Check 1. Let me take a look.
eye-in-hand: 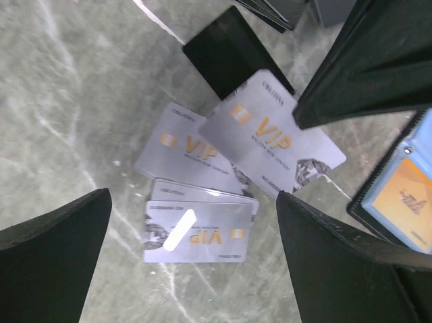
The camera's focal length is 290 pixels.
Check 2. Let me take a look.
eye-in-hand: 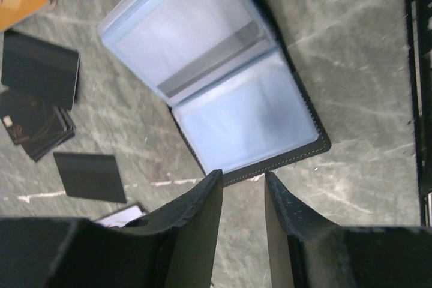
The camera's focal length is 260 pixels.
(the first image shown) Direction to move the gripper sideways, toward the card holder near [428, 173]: right.
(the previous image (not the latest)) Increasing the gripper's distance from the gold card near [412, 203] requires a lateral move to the left.
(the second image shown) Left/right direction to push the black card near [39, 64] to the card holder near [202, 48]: right.
